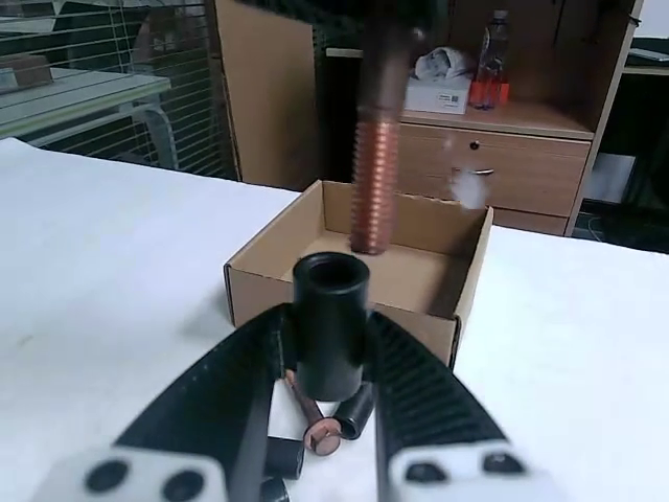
[INFO] estimated depth of the open box at [260, 284] (centimeters): 30
[INFO] distance the black sleeve at [331, 331] to the point at [303, 111] (centimeters): 150
[INFO] line length the open box at [260, 284] to the point at [273, 54] (centimeters): 118
[INFO] the point at [116, 231] depth (centimeters): 45
[INFO] the point at [493, 161] distance from viewpoint (centimeters): 114
[INFO] depth reading for the black sleeve at [331, 331] (centimeters): 12
[INFO] depth at the point at [359, 238] (centimeters): 11
[INFO] the point at [623, 81]/the point at [108, 470] closer to camera: point at [108, 470]
